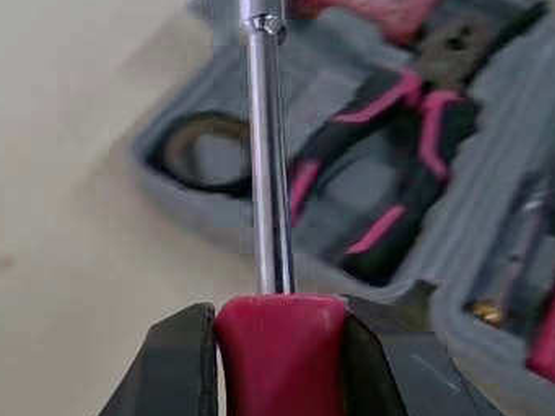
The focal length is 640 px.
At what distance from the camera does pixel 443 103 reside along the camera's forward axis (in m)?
0.27

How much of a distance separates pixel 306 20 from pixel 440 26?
0.06 m

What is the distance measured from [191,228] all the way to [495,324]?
0.360 ft

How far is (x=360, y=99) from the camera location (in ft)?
0.88

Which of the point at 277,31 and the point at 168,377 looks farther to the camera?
the point at 277,31

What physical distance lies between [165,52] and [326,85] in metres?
0.07

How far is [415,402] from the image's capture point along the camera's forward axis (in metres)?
0.07

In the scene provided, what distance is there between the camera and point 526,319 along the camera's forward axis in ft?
0.73

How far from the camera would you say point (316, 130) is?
0.26m

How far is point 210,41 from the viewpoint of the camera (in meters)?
0.30

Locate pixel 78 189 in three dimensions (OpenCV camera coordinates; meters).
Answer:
(-0.075, -0.007, 0.241)

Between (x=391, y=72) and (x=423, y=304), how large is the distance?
10.4cm

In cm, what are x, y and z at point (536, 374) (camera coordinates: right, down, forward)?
(8.2, 5.3, 20.9)

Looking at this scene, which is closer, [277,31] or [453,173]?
[277,31]

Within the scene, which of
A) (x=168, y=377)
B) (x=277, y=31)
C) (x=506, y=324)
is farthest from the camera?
(x=506, y=324)

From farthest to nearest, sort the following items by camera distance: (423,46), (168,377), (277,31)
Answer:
(423,46) → (277,31) → (168,377)

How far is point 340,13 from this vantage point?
0.30 m

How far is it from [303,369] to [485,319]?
0.494 ft

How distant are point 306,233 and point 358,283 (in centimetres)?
2.6

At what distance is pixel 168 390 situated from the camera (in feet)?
0.23

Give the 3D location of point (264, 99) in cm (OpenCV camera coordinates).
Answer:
(-0.2, -2.0, 12.0)

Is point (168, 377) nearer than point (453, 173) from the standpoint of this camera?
Yes

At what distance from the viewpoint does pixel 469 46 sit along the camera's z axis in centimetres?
29.4
